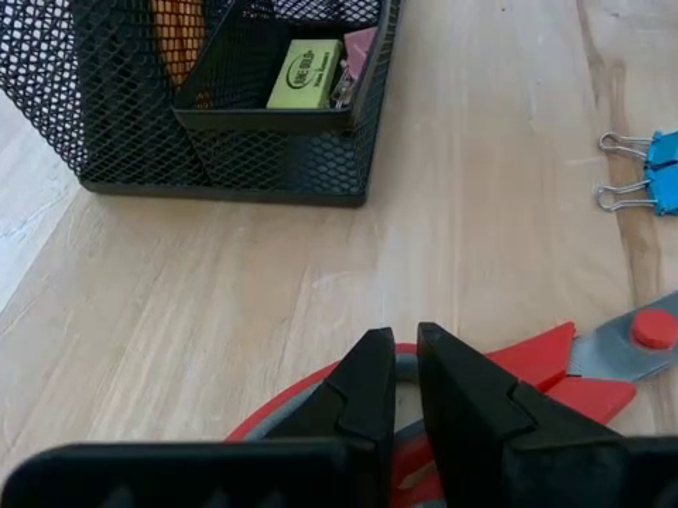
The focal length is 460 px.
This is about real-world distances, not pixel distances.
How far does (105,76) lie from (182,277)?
6.8cm

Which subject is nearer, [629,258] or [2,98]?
[629,258]

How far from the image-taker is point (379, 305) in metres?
0.133

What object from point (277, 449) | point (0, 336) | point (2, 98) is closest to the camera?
point (277, 449)

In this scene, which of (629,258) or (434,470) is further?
(629,258)

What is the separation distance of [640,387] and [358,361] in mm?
78

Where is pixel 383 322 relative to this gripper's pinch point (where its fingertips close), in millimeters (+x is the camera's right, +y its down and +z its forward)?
(-2, -1, 21)

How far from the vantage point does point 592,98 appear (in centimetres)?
16.8

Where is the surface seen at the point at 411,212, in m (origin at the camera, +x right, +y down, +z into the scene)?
(0.024, -0.014, 0.152)

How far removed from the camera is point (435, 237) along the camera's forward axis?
0.467 feet

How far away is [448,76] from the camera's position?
0.186m

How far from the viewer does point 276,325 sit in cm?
13.4

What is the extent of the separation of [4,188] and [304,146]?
0.418 feet

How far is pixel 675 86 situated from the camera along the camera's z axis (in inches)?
6.52

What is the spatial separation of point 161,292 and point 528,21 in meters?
0.189

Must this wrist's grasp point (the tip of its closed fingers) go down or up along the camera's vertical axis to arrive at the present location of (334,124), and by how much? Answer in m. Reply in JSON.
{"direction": "up", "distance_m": 0.058}

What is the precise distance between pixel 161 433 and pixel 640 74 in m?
0.208

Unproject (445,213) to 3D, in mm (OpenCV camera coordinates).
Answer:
(35, -13, 149)

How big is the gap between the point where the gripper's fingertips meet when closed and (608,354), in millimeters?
53

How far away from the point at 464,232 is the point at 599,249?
1.56 inches

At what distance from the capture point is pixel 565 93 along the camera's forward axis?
0.562 ft

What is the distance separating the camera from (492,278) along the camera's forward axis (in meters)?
0.132

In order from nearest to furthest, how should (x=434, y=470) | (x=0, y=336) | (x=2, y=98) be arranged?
(x=434, y=470), (x=0, y=336), (x=2, y=98)

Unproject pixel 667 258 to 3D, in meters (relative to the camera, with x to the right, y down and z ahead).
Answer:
(0.095, 0.001, 0.127)

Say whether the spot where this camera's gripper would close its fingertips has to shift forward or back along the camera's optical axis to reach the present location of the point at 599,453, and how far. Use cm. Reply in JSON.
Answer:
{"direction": "back", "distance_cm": 7.2}

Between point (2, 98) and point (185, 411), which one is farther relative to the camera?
point (2, 98)

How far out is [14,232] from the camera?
171 millimetres
